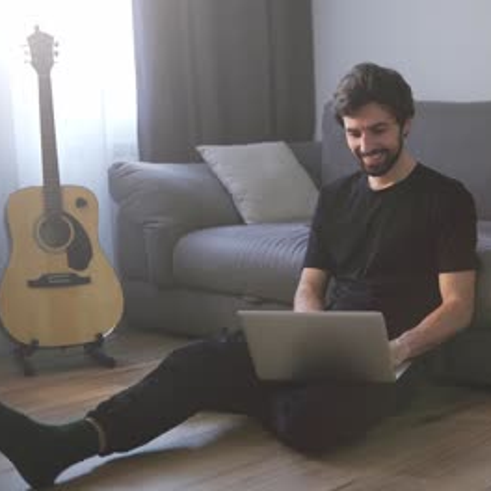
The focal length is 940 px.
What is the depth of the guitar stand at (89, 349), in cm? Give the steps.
Endpoints: (16, 363), (107, 353)
Actual span: about 28.6 cm
Apparent span = sqrt((107 - 16)^2 + (363 - 353)^2) = 92 px
Distance from the camera = focal length * actual span / apparent span = 940 * 28.6 / 92 = 292.2 cm
